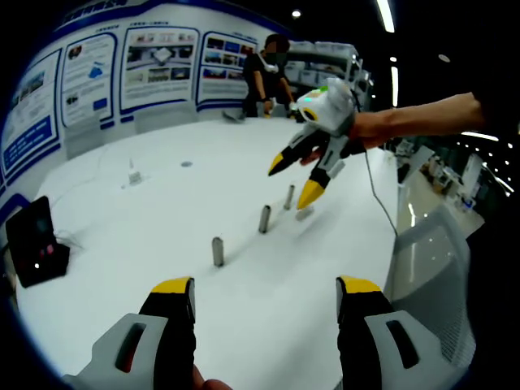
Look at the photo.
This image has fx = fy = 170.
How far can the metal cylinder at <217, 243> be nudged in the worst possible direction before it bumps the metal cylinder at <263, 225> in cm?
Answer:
9 cm
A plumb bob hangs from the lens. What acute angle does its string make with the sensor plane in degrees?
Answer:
34°
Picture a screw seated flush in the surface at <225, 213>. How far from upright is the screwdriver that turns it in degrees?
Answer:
0°
